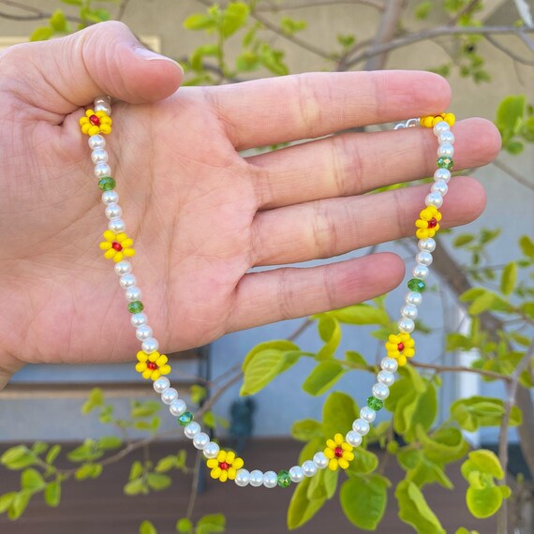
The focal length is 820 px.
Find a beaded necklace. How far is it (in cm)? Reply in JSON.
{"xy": [161, 365], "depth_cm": 29.5}
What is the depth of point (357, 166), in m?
0.294
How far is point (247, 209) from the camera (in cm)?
29.9
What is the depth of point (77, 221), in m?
0.296
